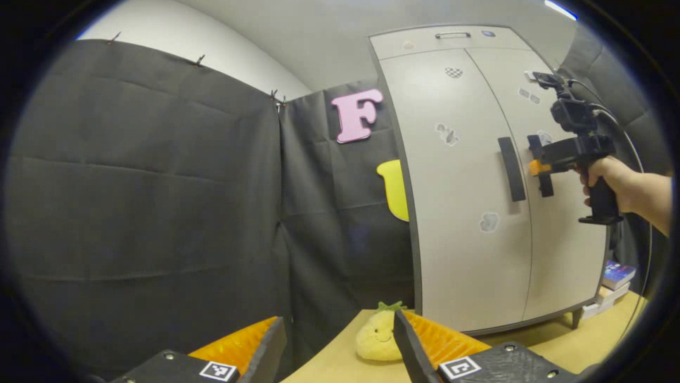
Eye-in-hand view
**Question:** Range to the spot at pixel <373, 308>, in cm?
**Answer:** Around 102.4 cm

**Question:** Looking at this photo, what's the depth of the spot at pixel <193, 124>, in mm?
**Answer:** Around 761 mm

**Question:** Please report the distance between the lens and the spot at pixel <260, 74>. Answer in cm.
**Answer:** Around 176.0 cm

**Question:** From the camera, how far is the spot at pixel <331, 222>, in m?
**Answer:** Around 1.119 m

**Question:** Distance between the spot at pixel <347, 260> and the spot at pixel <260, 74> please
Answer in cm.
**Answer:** Around 195.4 cm

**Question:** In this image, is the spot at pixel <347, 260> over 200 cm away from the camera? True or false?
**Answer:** False

